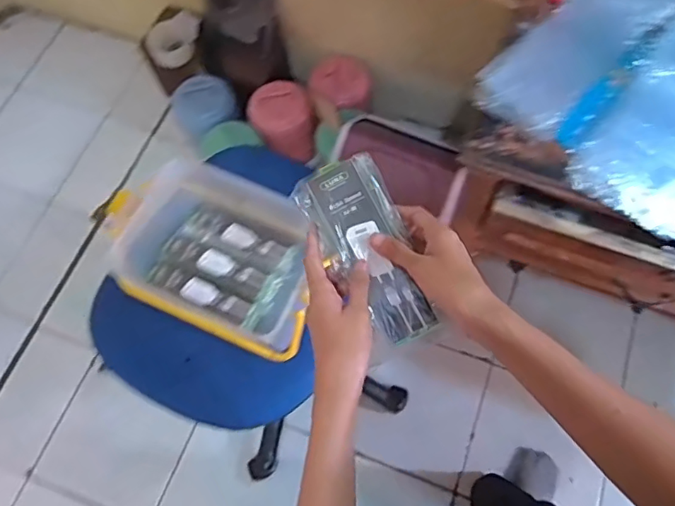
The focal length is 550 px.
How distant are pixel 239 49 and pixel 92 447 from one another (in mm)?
945

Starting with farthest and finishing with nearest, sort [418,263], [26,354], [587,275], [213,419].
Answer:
[26,354] → [213,419] → [587,275] → [418,263]

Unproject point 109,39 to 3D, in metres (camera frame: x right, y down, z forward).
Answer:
(-0.640, -0.603, 1.602)

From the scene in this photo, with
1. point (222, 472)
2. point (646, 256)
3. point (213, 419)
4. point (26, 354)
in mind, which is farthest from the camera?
point (26, 354)

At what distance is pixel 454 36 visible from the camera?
1202mm

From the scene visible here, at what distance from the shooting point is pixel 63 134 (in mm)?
1561

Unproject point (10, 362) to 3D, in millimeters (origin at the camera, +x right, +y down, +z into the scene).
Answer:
(-748, 253, 1318)

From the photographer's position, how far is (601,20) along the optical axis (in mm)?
639

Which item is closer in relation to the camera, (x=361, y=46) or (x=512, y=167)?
(x=512, y=167)

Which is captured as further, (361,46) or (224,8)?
(361,46)

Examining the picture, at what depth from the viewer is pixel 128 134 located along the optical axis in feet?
5.02

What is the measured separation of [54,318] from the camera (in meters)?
1.37

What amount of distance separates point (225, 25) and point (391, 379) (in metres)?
0.91

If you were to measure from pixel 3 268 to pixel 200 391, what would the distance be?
842 millimetres

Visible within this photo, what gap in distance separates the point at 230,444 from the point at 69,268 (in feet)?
2.03

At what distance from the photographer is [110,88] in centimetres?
157.9

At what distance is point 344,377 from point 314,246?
0.388 ft

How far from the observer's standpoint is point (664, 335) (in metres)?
1.23

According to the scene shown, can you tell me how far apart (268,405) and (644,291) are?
547 mm

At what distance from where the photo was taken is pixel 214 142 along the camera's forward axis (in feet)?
4.39

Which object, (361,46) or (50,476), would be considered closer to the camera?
(50,476)

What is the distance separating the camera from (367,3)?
1.30m

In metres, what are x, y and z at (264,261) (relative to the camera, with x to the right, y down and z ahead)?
(-0.108, 0.012, 0.839)
